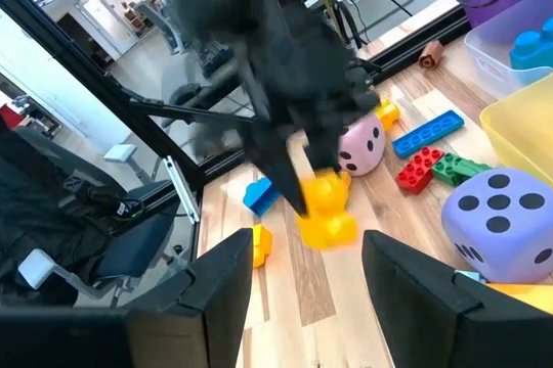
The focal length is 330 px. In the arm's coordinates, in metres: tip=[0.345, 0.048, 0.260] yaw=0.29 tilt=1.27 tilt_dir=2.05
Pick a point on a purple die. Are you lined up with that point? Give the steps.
Purple die: pixel (508, 218)
Where the gripper would land if lowered vertically: below the image
Error right in the image ≈ 0.092 m
Error up in the image ≈ 0.119 m
Image right, in the arm's axes = (cos(yaw), sin(yaw)) = (cos(0.29), sin(0.29)) = (0.958, 0.286)
Image up, in the arm's axes = (-sin(yaw), cos(yaw)) = (-0.286, 0.958)
Move = error right × image right + error up × image up = 0.092 × (0.958, 0.286) + 0.119 × (-0.286, 0.958) = (0.054, 0.140) m
Target = tip + move = (0.345, 0.048) + (0.054, 0.140) = (0.399, 0.188) m
Length of the move = √(0.054² + 0.140²) = 0.150 m
Lined up (within 0.02 m)? 0.150 ≥ 0.02, so no
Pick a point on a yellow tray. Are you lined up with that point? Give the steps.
Yellow tray: pixel (545, 123)
Where the gripper would land if lowered vertically: below the image
Error right in the image ≈ 0.197 m
Error up in the image ≈ 0.271 m
Image right, in the arm's axes = (cos(yaw), sin(yaw)) = (cos(0.29), sin(0.29)) = (0.958, 0.286)
Image up, in the arm's axes = (-sin(yaw), cos(yaw)) = (-0.286, 0.958)
Move = error right × image right + error up × image up = 0.197 × (0.958, 0.286) + 0.271 × (-0.286, 0.958) = (0.111, 0.316) m
Target = tip + move = (0.345, 0.048) + (0.111, 0.316) = (0.456, 0.364) m
Length of the move = √(0.111² + 0.316²) = 0.335 m
Lined up (within 0.02 m)? 0.335 ≥ 0.02, so no
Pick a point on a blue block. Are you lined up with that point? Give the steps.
Blue block: pixel (447, 123)
Where the gripper would land if lowered vertically: below the image
Error right in the image ≈ 0.110 m
Error up in the image ≈ 0.340 m
Image right, in the arm's axes = (cos(yaw), sin(yaw)) = (cos(0.29), sin(0.29)) = (0.958, 0.286)
Image up, in the arm's axes = (-sin(yaw), cos(yaw)) = (-0.286, 0.958)
Move = error right × image right + error up × image up = 0.110 × (0.958, 0.286) + 0.340 × (-0.286, 0.958) = (0.008, 0.357) m
Target = tip + move = (0.345, 0.048) + (0.008, 0.357) = (0.353, 0.405) m
Length of the move = √(0.008² + 0.357²) = 0.357 m
Lined up (within 0.02 m)? 0.357 ≥ 0.02, so no
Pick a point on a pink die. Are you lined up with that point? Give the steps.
Pink die: pixel (363, 139)
Where the gripper would land if lowered vertically: below the image
Error right in the image ≈ 0.000 m
Error up in the image ≈ 0.325 m
Image right, in the arm's axes = (cos(yaw), sin(yaw)) = (cos(0.29), sin(0.29)) = (0.958, 0.286)
Image up, in the arm's axes = (-sin(yaw), cos(yaw)) = (-0.286, 0.958)
Move = error right × image right + error up × image up = 0.000 × (0.958, 0.286) + 0.325 × (-0.286, 0.958) = (-0.093, 0.311) m
Target = tip + move = (0.345, 0.048) + (-0.093, 0.311) = (0.252, 0.359) m
Length of the move = √((-0.093)² + 0.311²) = 0.325 m
Lined up (within 0.02 m)? 0.325 ≥ 0.02, so no
